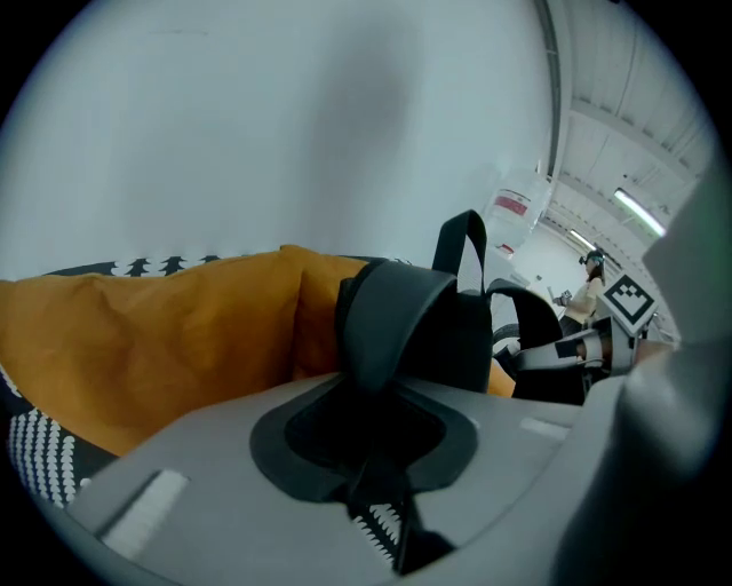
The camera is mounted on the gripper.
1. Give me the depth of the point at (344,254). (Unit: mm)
471
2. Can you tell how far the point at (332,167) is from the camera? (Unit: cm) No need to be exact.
31
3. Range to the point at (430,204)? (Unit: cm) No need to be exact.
56
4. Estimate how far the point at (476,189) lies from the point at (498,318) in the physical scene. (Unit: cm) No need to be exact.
155
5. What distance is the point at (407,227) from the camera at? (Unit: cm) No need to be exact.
56
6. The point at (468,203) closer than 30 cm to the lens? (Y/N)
N
